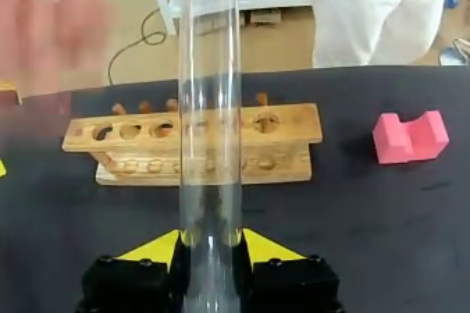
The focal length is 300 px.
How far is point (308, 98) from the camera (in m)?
0.354
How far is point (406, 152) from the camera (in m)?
0.266
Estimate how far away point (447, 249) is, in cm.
21.9
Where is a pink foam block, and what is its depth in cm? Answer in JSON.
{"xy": [419, 139], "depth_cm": 27.1}
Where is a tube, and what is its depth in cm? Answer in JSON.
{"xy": [207, 25], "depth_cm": 10.4}
